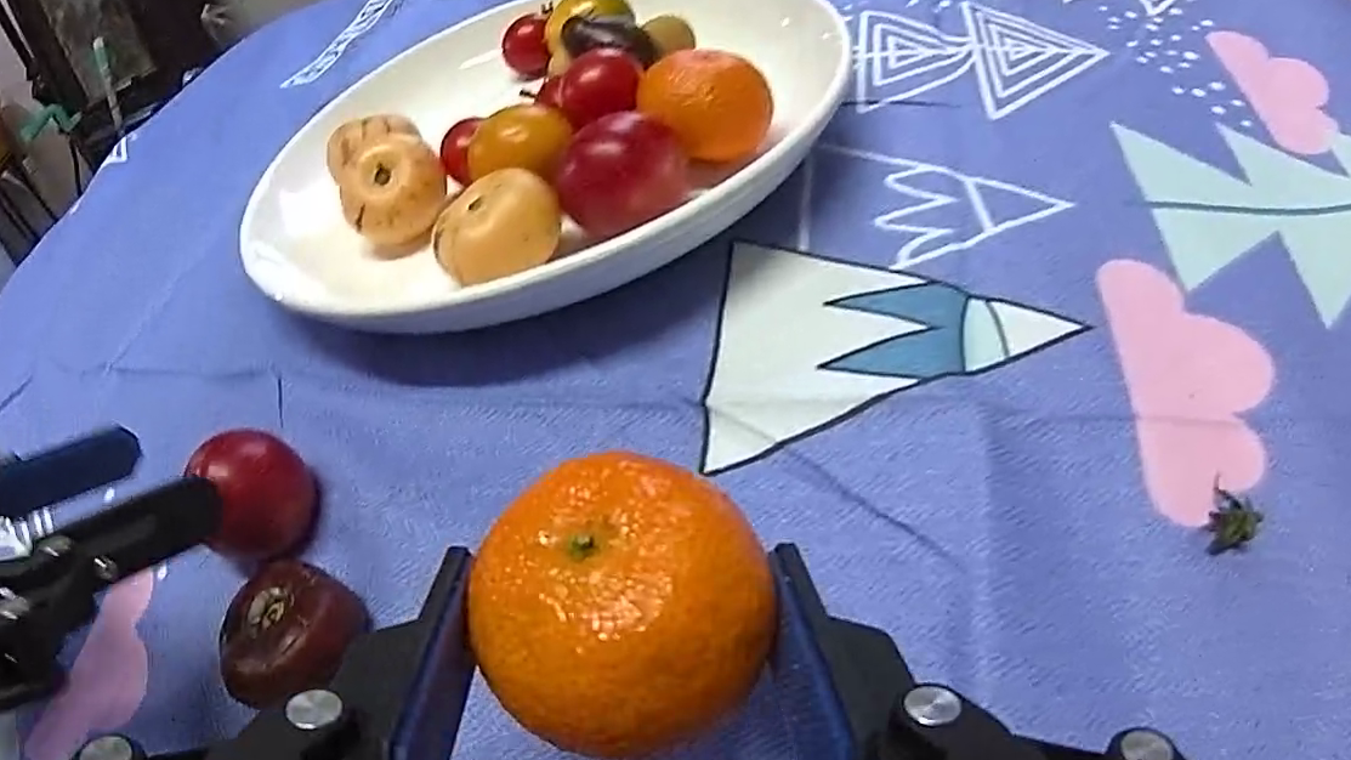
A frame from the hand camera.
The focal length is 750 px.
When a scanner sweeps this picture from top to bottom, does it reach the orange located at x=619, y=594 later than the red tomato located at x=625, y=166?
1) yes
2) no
1)
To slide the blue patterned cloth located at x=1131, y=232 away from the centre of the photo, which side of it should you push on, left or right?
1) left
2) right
1)
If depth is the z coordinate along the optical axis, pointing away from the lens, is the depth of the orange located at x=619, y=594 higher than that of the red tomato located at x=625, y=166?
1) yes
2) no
2)
